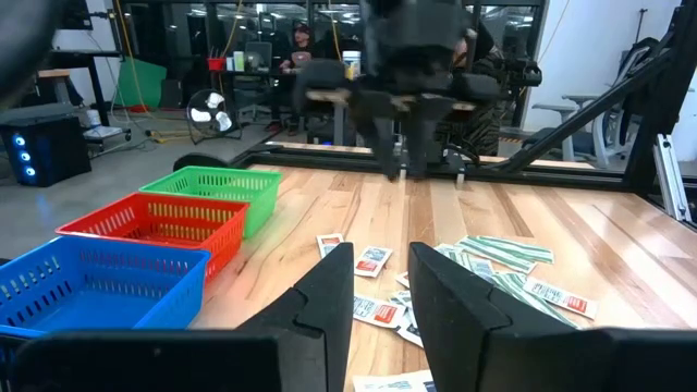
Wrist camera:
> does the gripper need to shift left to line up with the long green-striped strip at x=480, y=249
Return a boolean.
false
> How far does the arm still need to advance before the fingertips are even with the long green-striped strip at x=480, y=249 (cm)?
29
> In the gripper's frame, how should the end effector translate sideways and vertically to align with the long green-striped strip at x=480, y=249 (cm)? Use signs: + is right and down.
(15, 15)
